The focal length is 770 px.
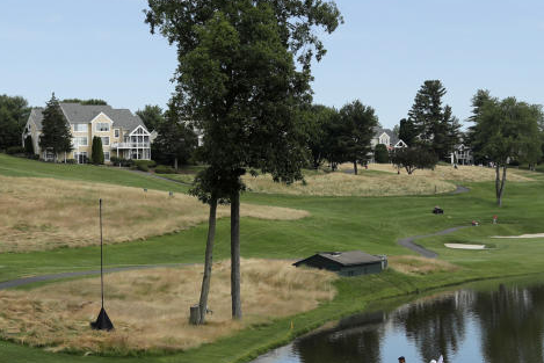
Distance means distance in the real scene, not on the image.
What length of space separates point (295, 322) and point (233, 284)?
18.9ft

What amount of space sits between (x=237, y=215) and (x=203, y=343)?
31.1ft

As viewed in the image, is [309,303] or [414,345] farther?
[309,303]

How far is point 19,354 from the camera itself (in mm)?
43458

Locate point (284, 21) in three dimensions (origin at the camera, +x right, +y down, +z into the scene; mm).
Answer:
(859, -10776, 51269)

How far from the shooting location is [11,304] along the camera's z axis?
52.3 m

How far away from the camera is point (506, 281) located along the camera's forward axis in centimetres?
7679

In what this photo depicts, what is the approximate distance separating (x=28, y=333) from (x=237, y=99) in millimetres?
19051

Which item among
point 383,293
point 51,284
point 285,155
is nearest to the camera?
point 285,155

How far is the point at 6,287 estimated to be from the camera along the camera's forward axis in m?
59.1

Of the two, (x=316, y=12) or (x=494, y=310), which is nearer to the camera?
(x=316, y=12)

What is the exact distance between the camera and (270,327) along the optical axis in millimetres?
56188

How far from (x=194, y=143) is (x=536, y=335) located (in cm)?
2761

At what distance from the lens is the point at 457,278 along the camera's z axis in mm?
77437

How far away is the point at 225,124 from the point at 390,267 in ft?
117

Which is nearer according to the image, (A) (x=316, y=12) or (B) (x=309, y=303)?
(A) (x=316, y=12)

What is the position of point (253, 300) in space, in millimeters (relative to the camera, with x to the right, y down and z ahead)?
(-1490, 9553, 63219)

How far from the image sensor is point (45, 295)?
188 ft

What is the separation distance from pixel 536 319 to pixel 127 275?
3286 centimetres

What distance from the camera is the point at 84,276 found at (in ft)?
208

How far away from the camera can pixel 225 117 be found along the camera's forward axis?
161 ft

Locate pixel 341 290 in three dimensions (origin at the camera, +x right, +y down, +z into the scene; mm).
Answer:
(6229, 9659, 69943)

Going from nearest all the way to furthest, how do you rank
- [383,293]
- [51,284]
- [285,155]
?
1. [285,155]
2. [51,284]
3. [383,293]
